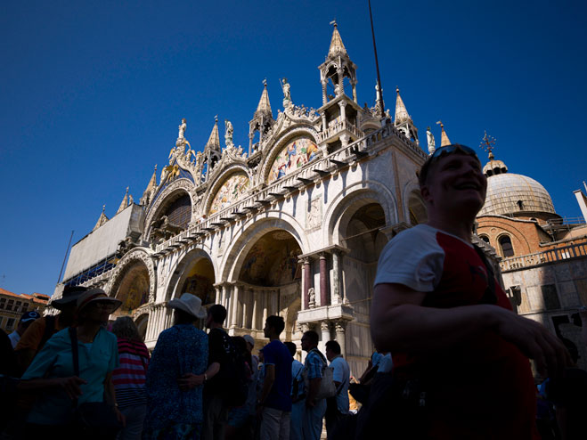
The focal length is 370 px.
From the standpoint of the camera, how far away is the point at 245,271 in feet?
49.8

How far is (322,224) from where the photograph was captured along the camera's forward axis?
11.8 m

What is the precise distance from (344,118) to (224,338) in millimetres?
12079

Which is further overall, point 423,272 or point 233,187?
point 233,187

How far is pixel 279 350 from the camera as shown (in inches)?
175

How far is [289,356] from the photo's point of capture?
4.68 m

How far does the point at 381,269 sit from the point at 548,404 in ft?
15.2

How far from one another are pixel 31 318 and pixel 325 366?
3718 mm

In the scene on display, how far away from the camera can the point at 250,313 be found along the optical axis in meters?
15.1

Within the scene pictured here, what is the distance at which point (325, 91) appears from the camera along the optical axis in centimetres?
1565

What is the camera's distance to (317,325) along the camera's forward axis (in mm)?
10809

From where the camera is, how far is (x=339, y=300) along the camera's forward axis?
10.7 metres

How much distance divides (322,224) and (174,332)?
8925mm

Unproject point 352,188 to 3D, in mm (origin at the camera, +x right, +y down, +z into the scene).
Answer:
(1827, -985, 11481)

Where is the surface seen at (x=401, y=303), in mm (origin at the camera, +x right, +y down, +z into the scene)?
(318, 245, 1092)

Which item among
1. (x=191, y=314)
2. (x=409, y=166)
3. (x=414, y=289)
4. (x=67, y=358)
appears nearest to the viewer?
(x=414, y=289)

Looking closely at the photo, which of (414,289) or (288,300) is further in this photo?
(288,300)

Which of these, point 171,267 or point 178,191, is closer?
point 171,267

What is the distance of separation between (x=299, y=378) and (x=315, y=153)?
457 inches

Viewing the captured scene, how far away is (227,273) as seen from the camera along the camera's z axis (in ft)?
48.8

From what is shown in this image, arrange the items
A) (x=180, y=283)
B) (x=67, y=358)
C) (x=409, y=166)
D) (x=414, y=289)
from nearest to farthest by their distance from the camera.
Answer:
(x=414, y=289), (x=67, y=358), (x=409, y=166), (x=180, y=283)

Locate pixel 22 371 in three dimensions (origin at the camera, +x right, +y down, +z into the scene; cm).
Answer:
(-227, 127, 306)

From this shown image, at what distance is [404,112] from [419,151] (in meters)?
9.69
